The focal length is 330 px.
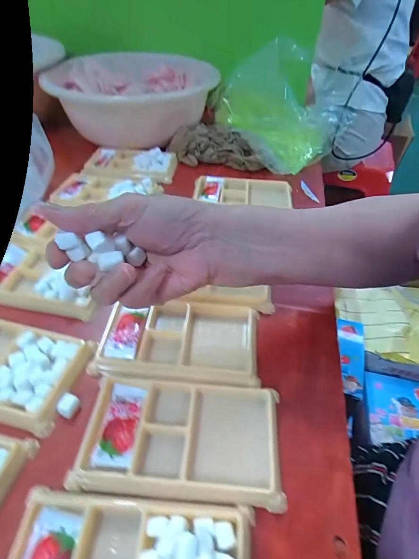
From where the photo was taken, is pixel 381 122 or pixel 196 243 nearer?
pixel 196 243

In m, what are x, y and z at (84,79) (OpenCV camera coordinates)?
(-0.220, -0.352, 0.580)

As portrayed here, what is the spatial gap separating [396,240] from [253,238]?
0.117 meters

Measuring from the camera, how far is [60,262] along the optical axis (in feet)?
0.698

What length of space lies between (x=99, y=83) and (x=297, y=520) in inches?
27.03

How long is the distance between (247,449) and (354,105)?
0.904 meters

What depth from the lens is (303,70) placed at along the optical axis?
50.7 centimetres

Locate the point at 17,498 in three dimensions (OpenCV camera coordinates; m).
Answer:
(-0.122, 0.140, 0.211)

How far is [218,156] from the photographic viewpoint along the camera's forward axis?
51.3 centimetres

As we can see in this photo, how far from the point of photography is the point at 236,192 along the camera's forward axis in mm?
453

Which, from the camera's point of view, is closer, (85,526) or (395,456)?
(85,526)

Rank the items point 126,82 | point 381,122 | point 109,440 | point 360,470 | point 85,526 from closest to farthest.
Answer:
point 85,526 → point 109,440 → point 360,470 → point 126,82 → point 381,122

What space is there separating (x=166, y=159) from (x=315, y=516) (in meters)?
0.466

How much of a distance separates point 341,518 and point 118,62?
2.324 feet

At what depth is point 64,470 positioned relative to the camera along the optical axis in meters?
0.230

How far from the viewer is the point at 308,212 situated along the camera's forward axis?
0.262 m

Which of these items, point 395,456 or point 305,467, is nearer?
point 305,467

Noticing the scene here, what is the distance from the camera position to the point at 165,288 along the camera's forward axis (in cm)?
24.1

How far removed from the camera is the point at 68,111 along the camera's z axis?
51.4 cm

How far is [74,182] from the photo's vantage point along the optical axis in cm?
46.8

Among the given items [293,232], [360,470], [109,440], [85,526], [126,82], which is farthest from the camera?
[126,82]

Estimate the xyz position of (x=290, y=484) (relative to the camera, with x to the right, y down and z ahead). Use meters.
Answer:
(0.053, 0.134, 0.216)

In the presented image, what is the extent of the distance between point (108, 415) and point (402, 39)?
3.355ft
